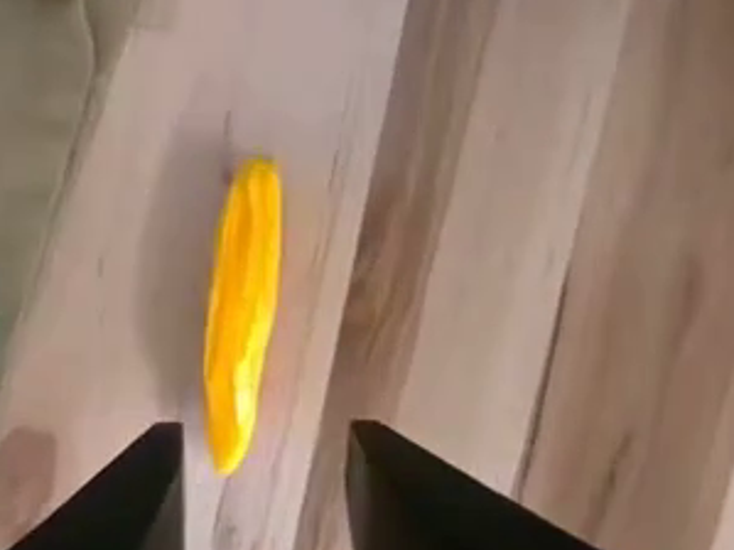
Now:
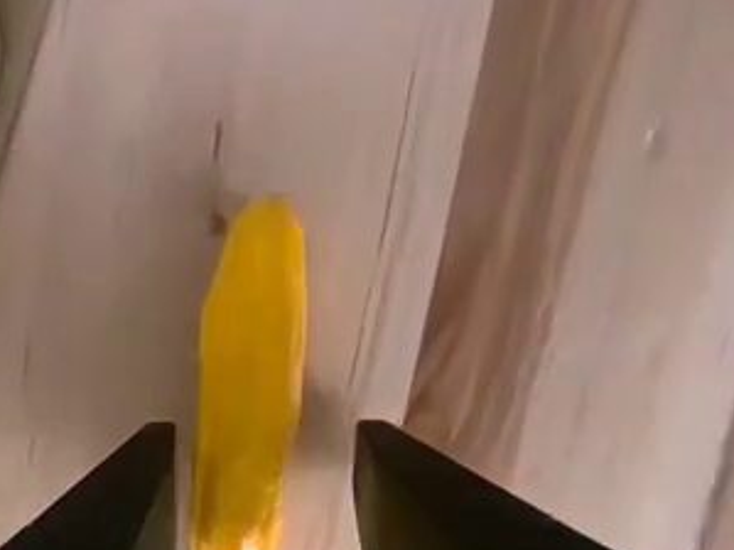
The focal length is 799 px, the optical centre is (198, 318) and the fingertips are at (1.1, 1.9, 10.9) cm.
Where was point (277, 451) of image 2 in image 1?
[262, 316]
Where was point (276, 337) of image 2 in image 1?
[262, 248]
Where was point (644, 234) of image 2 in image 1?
[496, 189]
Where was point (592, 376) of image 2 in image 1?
[466, 278]
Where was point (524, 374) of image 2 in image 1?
[422, 276]
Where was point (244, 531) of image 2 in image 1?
[238, 360]
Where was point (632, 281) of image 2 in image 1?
[489, 218]
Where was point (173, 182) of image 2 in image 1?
[198, 151]
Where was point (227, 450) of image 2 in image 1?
[229, 315]
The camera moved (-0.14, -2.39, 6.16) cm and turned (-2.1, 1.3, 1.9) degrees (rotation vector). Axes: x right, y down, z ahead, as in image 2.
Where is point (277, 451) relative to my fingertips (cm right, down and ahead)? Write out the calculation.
Same point in image 1: (262, 316)
Lens distortion: small
Without the rotation = (262, 316) rotated by (2.1, -1.3, -1.9) degrees = (243, 285)
Shift in y = 285 - 451 = -166 px
Pixels from centre = 285 - 318 = -33 px
Depth = (focal length * move down - pixels from centre * move ahead) / shift = (799 * (-2.39) - (-33) * 6.16) / (-166) = (-1909.61 - (-203.28)) / (-166) = -1706.33 / (-166) = 10.3 cm
Right of the camera = (x - centre x) * depth / focal length = (277 - 198) * 10.3 / 799 = 1.0 cm
Down from the camera = (y - centre y) * depth / focal length = (451 - 318) * 10.3 / 799 = 1.7 cm
From the fingertips = (right, down, depth) - fingertips = (1.0, 1.7, 10.3) - (1.1, 1.9, 10.9) = (-0.1, -0.2, -0.6) cm
Between the fingers? yes
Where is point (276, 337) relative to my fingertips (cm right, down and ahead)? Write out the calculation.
Same point in image 1: (262, 248)
Lens distortion: small
Without the rotation = (262, 248) rotated by (2.1, -1.3, -1.9) degrees = (241, 217)
Shift in y = 217 - 337 = -120 px
Pixels from centre = 217 - 318 = -101 px
Depth = (focal length * move down - pixels from centre * move ahead) / shift = (799 * (-2.39) - (-101) * 6.16) / (-120) = (-1909.61 - (-622.16)) / (-120) = -1287.45 / (-120) = 10.7 cm
Right of the camera = (x - centre x) * depth / focal length = (276 - 198) * 10.7 / 799 = 1.0 cm
Down from the camera = (y - centre y) * depth / focal length = (337 - 318) * 10.7 / 799 = 0.3 cm
From the fingertips = (right, down, depth) - fingertips = (1.0, 0.3, 10.7) - (1.1, 1.9, 10.9) = (-0.1, -1.6, -0.2) cm
Between the fingers? maybe
